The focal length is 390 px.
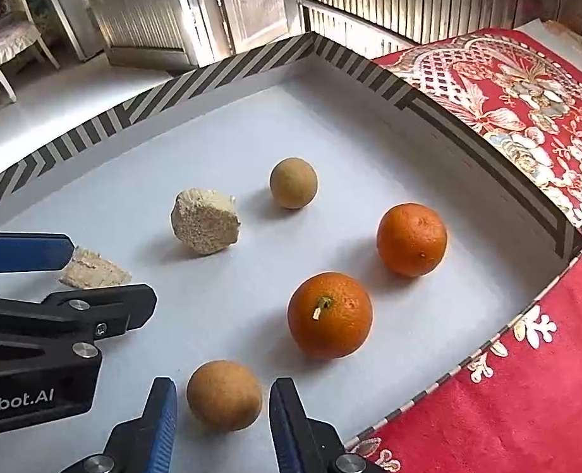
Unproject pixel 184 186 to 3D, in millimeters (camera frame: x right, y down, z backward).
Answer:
(-60, -30, -218)

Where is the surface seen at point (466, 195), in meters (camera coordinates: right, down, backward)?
(0.096, -0.024, -0.197)

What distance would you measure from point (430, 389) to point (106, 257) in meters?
0.168

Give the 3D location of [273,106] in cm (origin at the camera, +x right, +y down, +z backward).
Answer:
(-0.9, -8.9, -25.9)

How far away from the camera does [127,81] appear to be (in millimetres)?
1912

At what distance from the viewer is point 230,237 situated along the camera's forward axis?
182 mm

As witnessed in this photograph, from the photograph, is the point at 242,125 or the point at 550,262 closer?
the point at 550,262

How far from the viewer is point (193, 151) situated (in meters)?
0.237

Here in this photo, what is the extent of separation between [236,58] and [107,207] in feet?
0.427

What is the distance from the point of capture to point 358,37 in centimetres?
90.0

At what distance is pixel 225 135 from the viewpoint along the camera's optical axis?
0.244m

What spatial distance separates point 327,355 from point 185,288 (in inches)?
3.00

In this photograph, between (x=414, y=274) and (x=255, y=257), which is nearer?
(x=414, y=274)

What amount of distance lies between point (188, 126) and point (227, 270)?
12.2 cm

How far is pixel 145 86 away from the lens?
6.062 ft

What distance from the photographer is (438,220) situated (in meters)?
0.164

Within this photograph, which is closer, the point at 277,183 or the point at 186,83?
the point at 277,183

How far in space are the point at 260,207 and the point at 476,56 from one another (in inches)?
10.35

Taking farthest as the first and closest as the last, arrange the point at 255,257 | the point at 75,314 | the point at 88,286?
the point at 255,257 > the point at 88,286 > the point at 75,314

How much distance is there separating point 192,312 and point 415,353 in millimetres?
100

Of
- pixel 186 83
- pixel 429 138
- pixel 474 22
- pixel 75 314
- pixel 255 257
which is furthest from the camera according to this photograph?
pixel 474 22

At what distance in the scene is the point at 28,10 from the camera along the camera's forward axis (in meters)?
1.925

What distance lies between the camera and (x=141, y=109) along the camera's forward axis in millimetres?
229
